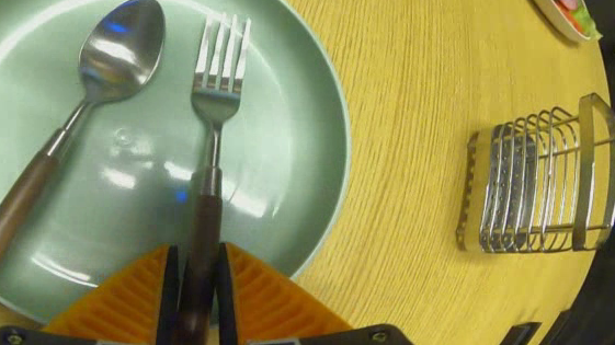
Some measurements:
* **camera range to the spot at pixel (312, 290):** 19.0 cm
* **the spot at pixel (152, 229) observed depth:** 15.1 cm
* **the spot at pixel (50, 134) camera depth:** 13.2 cm
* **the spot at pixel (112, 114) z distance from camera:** 14.6 cm
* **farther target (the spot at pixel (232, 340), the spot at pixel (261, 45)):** The spot at pixel (261, 45)
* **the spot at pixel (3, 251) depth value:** 10.4 cm
